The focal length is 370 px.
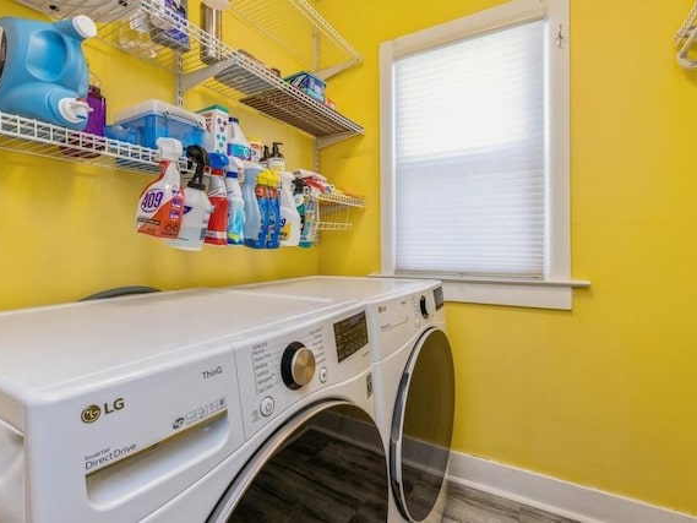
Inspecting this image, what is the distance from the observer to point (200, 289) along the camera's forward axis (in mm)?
1247

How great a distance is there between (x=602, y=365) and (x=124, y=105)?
1.88 m

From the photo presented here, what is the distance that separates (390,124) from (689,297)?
4.45 feet

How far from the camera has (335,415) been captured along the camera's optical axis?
26.9 inches

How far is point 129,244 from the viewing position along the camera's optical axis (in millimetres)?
1150

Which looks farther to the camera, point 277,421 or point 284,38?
point 284,38

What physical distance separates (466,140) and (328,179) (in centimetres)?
74

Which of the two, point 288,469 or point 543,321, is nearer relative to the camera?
point 288,469

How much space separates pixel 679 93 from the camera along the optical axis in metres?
1.27

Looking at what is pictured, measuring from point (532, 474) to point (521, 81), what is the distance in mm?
1604

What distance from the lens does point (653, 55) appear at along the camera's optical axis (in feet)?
4.30

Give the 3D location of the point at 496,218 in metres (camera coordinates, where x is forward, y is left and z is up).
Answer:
(1.57, -0.63, 0.18)

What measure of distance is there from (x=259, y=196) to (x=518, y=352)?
1.21 metres

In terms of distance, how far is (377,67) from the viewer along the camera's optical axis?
6.03 ft

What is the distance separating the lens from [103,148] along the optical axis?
870mm

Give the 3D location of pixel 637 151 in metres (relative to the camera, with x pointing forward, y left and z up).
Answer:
(1.34, -1.04, 0.40)

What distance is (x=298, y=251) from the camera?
1921 millimetres

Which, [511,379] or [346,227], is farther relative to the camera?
[346,227]

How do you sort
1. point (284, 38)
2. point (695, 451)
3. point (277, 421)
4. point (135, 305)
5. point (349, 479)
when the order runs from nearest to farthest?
point (277, 421), point (349, 479), point (135, 305), point (695, 451), point (284, 38)

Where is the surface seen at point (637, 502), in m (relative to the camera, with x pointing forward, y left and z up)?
(1.33, -1.04, -0.87)

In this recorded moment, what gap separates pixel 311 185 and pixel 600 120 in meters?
1.12

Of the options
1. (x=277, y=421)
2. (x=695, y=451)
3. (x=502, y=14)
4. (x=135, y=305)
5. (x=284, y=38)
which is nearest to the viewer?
(x=277, y=421)

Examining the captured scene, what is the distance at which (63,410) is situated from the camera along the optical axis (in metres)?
0.35
